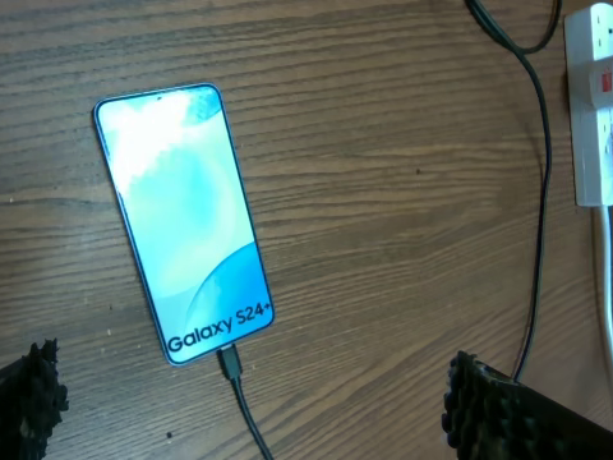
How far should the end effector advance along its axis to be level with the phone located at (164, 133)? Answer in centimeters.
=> 16.8
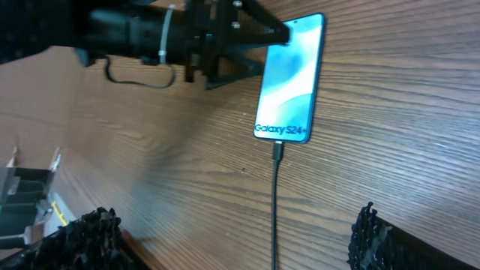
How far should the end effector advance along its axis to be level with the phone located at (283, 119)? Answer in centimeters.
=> 20.3
